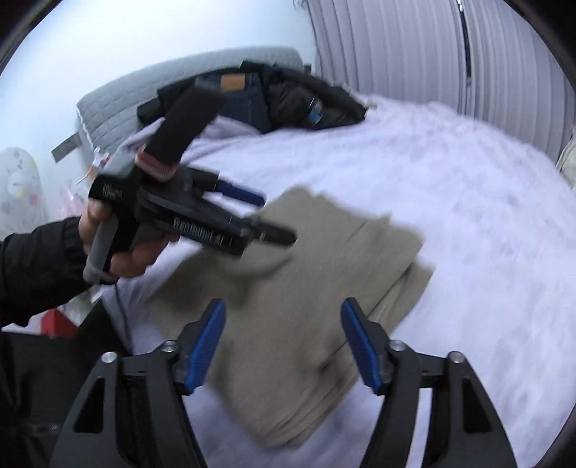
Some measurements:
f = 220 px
What's the camera-distance offset of the point at <379, 107> beyond the point at <276, 210>? Roughly is fine.
That's about 62 cm.
What's the camera-distance offset of the point at <106, 325> beyond the point at <167, 216>? Roughly is fine.
That's about 8 cm.
What's the camera-distance offset of the point at <243, 101> beyond the point at <124, 223>? Roughly is fine.
That's about 51 cm.
For this image, determine the depth of the point at <260, 94>. Roughly is fine.
Roughly 64 cm from the viewpoint.
How much distance lies between the point at <167, 216> and the point at <260, 94>, point to point? Roughly is fine.
Estimated: 73 cm.
If you measured straight from the point at <243, 101> to the point at <276, 210> with a ruler, what would you get? Roughly is fine.
My estimate is 59 cm.
Could you tell me how far apart the point at <379, 107> and the point at <106, 325> really are? Roughly is fine.
Somewhere around 133 cm.
